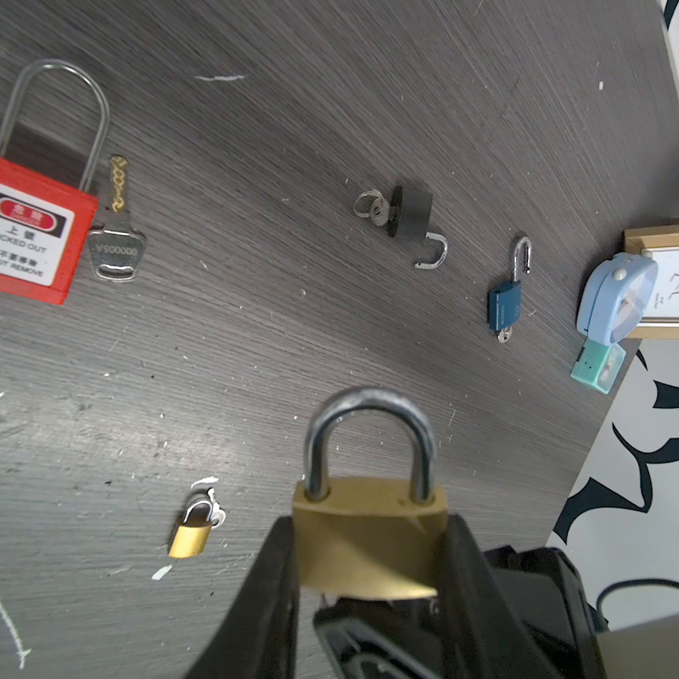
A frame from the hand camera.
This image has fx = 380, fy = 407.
**Question:** In this image, is the brass padlock at column 368, row 524 narrower than 2 cm?
**Answer:** No.

**Question:** Of the brass padlock at column 368, row 524 and the blue padlock at column 504, row 298, which sits deeper in the scene?
**Answer:** The blue padlock.

